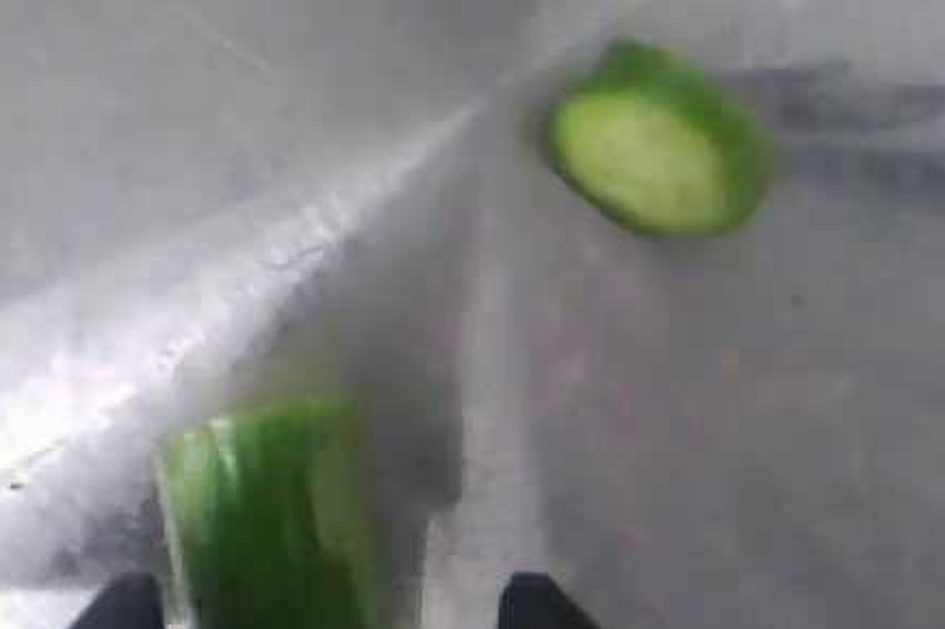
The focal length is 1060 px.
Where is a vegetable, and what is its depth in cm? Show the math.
Location: (653, 139)
Endpoints: (584, 81), (742, 220)
Size in the image = sqrt((742 - 584)^2 + (220 - 81)^2) = 210 px
Actual size: about 2.5 cm
Depth = focal length * actual size / size in the image = 1060 * 2.5 / 210 = 12.6 cm
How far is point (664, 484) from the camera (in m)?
0.143
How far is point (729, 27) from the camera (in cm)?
13.7
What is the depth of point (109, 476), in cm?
13.8
